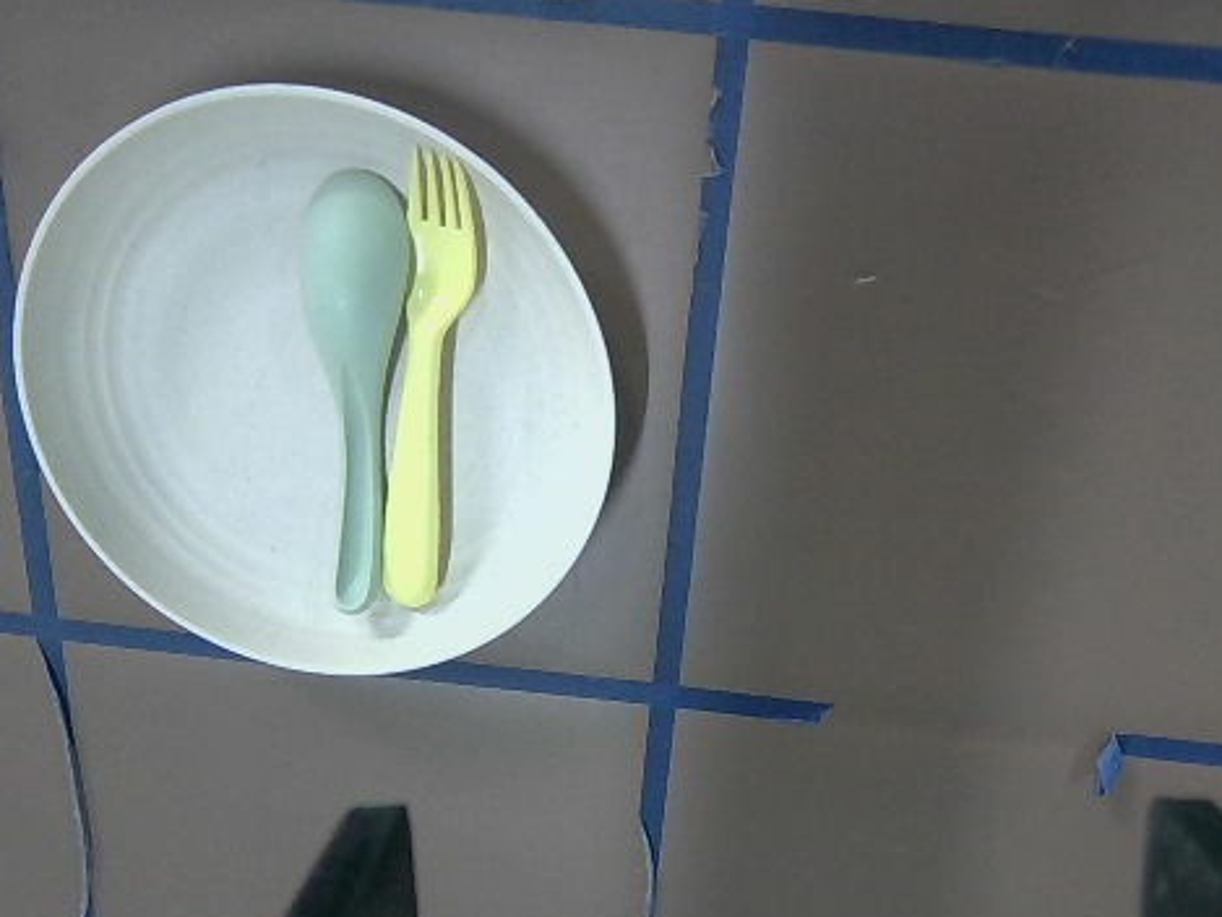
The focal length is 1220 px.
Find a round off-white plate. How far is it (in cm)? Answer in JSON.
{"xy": [173, 438], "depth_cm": 42.7}
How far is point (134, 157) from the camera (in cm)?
37.4
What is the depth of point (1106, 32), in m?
0.362
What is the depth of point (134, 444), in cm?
42.4
